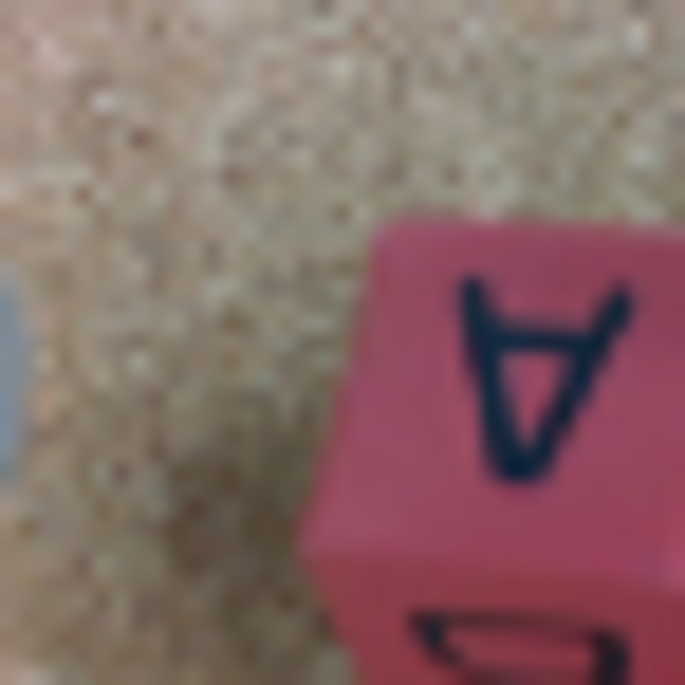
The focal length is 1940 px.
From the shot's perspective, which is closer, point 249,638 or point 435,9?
point 249,638

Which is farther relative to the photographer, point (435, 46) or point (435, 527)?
point (435, 46)

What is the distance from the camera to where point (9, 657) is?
0.210m

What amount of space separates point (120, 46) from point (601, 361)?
10.6cm

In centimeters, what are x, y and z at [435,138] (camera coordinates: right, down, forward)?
(1.1, -2.5, 23.8)

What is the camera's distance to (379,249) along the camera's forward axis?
182mm

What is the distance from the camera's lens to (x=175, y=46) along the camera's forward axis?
253mm

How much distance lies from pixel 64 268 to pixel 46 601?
44mm

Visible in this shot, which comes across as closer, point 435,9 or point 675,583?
point 675,583

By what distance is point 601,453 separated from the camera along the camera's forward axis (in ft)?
0.544

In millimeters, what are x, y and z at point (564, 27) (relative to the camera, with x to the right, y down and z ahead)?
(28, -40, 244)

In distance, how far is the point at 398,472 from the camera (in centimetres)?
16.9

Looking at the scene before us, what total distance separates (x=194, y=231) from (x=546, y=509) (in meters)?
0.085

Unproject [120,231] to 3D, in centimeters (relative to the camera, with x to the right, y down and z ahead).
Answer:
(-2.7, -1.3, 23.8)

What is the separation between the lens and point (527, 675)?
0.599 feet

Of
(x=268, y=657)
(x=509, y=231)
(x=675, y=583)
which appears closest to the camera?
(x=675, y=583)

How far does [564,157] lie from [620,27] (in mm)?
21

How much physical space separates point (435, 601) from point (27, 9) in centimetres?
12.1

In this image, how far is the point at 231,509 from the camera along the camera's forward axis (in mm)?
215

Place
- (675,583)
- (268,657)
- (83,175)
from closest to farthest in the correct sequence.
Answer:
(675,583) < (268,657) < (83,175)

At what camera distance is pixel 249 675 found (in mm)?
204

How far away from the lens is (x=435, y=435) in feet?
0.558

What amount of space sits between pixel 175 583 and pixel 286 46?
0.075 metres
